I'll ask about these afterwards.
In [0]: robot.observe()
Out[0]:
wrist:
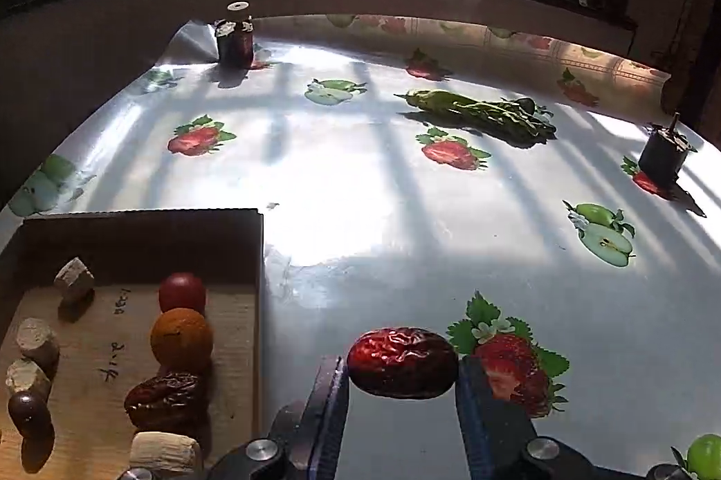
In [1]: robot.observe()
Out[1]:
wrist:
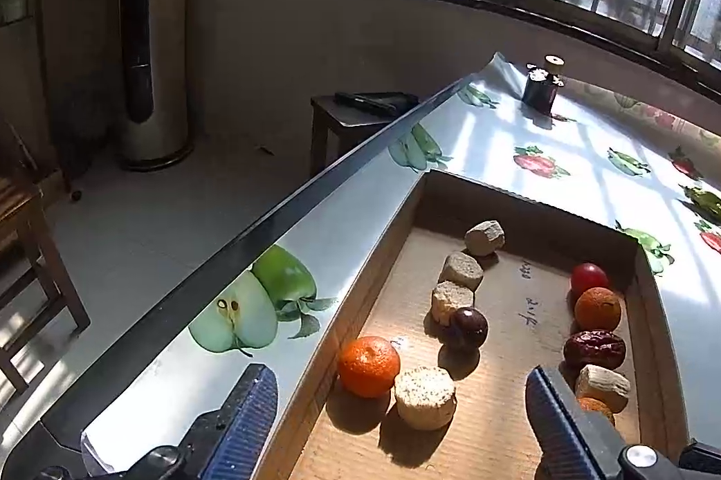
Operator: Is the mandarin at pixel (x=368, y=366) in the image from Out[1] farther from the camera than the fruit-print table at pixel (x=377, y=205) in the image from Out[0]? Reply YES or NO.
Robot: NO
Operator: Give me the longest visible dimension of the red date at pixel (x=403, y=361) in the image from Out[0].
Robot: 3.1 centimetres
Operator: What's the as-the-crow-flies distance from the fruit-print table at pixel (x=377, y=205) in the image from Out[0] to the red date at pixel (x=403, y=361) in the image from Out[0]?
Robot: 24.3 centimetres
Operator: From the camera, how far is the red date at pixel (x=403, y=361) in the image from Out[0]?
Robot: 11.4 centimetres
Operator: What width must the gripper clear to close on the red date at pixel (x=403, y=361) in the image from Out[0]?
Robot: 2.1 centimetres
